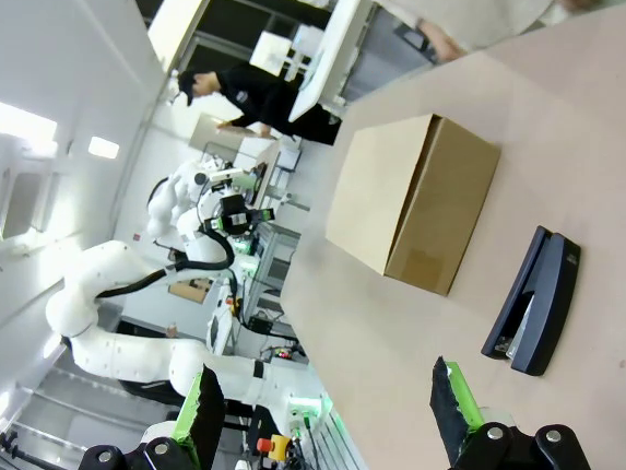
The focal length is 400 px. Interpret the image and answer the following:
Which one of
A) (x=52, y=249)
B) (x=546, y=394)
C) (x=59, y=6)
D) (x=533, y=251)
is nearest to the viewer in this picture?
(x=546, y=394)

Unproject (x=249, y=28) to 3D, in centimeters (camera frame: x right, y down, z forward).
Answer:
(-99.3, -322.8, 564.3)

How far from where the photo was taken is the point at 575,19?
0.333 m

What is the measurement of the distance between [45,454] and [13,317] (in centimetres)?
117.2

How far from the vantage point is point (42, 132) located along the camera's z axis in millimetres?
2368

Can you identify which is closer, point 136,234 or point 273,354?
point 273,354

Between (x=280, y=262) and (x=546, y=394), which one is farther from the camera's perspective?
(x=280, y=262)

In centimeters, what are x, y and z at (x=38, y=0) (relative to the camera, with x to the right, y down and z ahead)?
(-161.0, -140.4, 164.5)

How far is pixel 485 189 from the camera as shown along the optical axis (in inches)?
16.79

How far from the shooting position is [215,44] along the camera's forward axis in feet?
18.320

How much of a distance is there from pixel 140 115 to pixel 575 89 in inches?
212.60

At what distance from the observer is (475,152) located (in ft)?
1.364

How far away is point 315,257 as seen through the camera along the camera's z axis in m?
0.958

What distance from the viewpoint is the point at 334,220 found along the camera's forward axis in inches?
24.36

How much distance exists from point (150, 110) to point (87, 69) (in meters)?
2.552

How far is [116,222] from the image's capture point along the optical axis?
5302 mm

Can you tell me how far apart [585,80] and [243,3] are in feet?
21.120

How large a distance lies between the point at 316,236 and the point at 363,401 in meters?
0.528

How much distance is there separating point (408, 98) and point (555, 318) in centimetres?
55.8

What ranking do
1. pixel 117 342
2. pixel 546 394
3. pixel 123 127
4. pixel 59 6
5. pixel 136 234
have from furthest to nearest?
pixel 136 234, pixel 123 127, pixel 59 6, pixel 117 342, pixel 546 394

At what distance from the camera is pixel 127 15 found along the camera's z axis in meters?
3.019

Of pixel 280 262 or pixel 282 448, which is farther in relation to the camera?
pixel 280 262

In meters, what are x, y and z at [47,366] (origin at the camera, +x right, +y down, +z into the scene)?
(-2.866, 1.373, 3.460)
